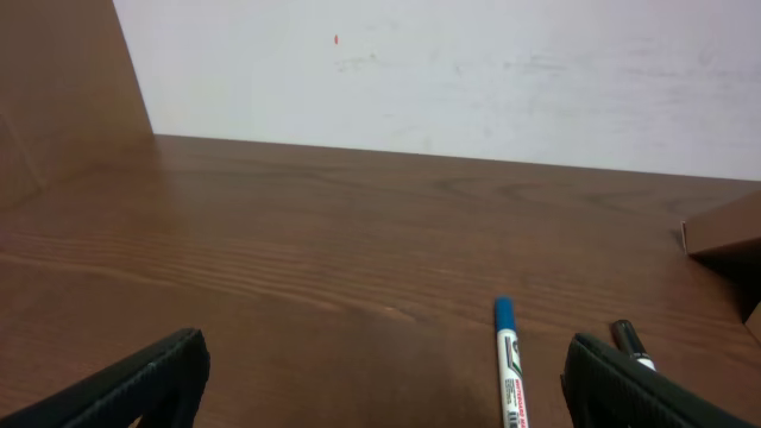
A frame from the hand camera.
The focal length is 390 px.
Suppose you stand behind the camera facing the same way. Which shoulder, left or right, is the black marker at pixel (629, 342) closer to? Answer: Right
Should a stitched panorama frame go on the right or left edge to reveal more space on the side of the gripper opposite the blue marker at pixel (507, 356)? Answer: Left
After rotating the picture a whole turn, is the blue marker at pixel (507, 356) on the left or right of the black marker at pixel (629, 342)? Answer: Left
